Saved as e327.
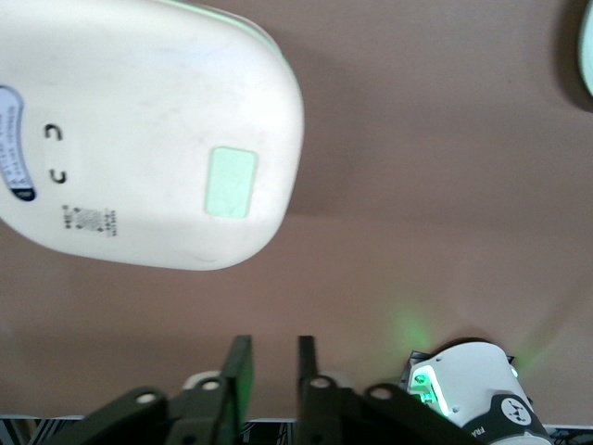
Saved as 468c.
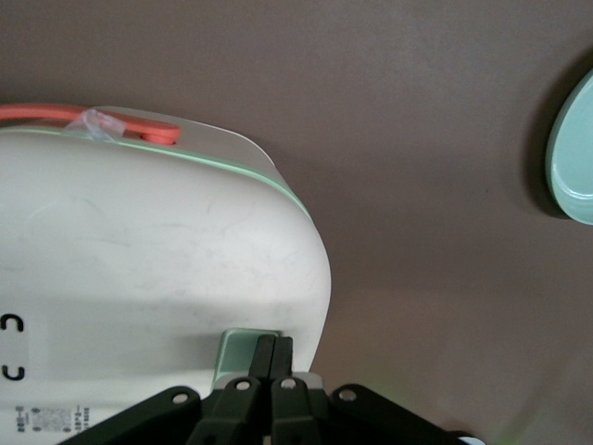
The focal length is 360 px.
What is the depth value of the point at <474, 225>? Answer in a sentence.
The depth is 39.6 cm.

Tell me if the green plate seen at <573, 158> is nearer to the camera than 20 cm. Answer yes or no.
no

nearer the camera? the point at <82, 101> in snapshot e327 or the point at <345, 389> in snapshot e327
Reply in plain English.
The point at <345, 389> in snapshot e327, by the look of it.

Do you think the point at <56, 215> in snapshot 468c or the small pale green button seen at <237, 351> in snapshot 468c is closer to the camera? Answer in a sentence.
The point at <56, 215> in snapshot 468c is closest.

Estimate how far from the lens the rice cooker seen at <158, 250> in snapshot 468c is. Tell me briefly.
About 14.0 cm from the camera.

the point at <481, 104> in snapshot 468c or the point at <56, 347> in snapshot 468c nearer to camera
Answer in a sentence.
The point at <56, 347> in snapshot 468c is closer.

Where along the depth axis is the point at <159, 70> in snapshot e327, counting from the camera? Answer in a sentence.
It's 17.4 cm away.

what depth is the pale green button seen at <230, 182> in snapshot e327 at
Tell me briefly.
Looks like 20.4 cm.

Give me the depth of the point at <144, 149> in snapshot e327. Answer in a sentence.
It's about 19.1 cm away.

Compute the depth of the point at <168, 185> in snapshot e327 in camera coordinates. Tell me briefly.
20.2 cm from the camera.

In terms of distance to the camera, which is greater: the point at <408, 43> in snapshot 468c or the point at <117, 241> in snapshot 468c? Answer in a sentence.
The farther one is the point at <408, 43> in snapshot 468c.

